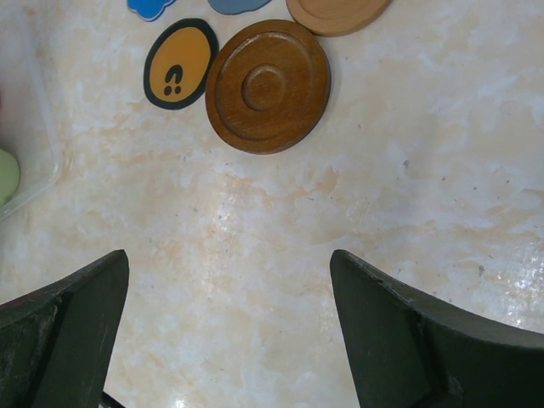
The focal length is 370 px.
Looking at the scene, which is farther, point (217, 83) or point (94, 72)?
point (94, 72)

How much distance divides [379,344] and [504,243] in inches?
7.33

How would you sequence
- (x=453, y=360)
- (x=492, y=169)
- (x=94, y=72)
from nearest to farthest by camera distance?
(x=453, y=360) → (x=492, y=169) → (x=94, y=72)

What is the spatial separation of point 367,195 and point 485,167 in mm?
76

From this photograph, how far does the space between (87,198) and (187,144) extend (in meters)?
0.14

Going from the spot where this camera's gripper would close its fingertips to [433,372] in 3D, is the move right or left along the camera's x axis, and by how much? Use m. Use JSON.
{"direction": "right", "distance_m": 0.050}

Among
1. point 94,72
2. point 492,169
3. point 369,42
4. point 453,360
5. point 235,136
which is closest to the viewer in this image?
point 453,360

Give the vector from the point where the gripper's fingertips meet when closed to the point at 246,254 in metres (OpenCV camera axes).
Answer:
(-0.005, 0.022, 0.168)

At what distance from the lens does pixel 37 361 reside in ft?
0.24

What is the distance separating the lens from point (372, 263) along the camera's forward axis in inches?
10.88

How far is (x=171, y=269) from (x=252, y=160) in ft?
0.43

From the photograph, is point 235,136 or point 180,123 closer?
point 235,136

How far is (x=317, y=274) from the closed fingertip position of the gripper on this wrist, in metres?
0.16

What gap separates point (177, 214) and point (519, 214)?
26.6 cm

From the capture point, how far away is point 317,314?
0.29 metres

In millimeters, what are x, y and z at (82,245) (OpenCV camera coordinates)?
(-213, 46, 395)

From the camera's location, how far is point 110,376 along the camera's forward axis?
0.37 m

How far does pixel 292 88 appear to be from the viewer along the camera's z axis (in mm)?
295

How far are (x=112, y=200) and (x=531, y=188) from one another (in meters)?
0.36

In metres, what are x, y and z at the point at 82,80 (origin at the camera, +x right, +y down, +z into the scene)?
(-0.218, -0.142, 0.402)

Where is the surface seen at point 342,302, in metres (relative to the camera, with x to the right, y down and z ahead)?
(0.025, 0.036, 0.136)

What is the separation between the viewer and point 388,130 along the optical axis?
0.900 ft

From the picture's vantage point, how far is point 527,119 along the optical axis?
0.797 ft

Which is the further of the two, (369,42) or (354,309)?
(369,42)

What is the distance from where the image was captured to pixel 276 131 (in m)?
0.30

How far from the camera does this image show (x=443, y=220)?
26.0 centimetres

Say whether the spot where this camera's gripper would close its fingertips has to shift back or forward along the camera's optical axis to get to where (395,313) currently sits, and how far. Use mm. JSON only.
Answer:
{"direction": "back", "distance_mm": 55}
